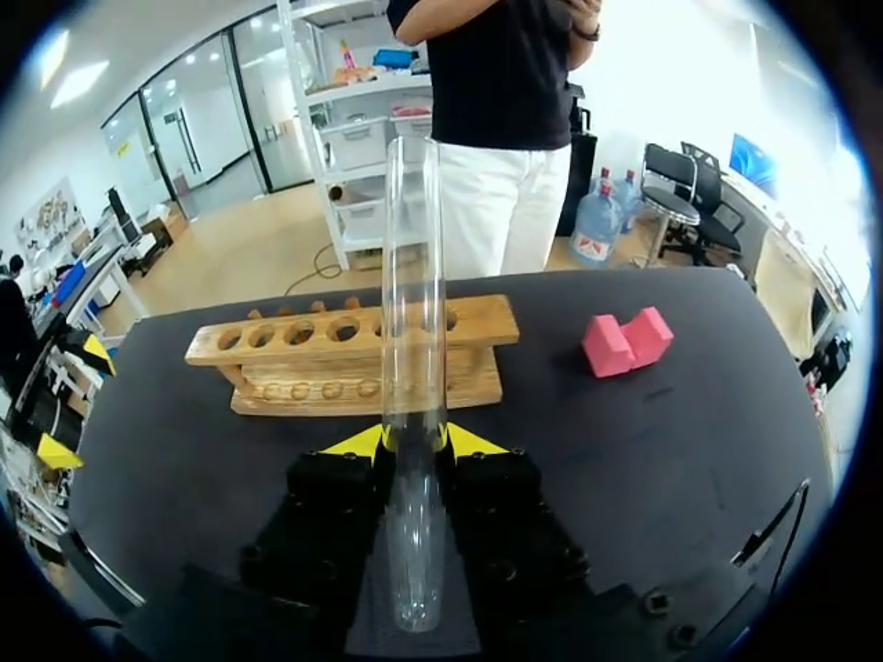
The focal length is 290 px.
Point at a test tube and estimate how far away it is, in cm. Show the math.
Location: (411, 317)
Opposite edges: (383, 385), (445, 384)
Span in pixels = √((445 - 383)² + (385 - 384)²) = 62 px
True span ≈ 2.1 cm
Distance from the camera = focal length · true span / span in pixels = 290 · 2.1 / 62 = 9.8 cm
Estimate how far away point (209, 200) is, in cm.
302.5
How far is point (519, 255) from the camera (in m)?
0.774
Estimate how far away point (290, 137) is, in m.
2.519
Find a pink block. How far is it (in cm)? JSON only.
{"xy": [604, 345], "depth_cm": 21.2}
